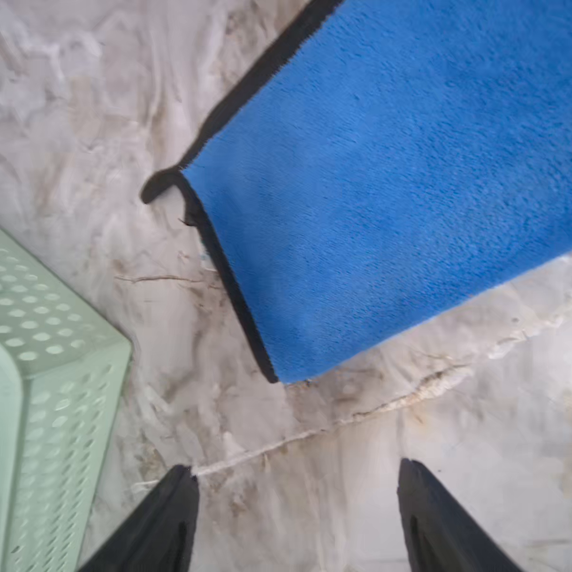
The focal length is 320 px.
A vertical line starts at the photo's centre and slides sideways. To cross the once-folded dishcloth before reaching a side edge, which way should it slide, left or right?
right

If the image were wrongly displayed as its mirror image, which way would one look from the once-folded dishcloth to find the black hem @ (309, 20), left or right?
right

In image coordinates where y increases downward, which object has the bigger y value: the black hem or the once-folded dishcloth?
the once-folded dishcloth

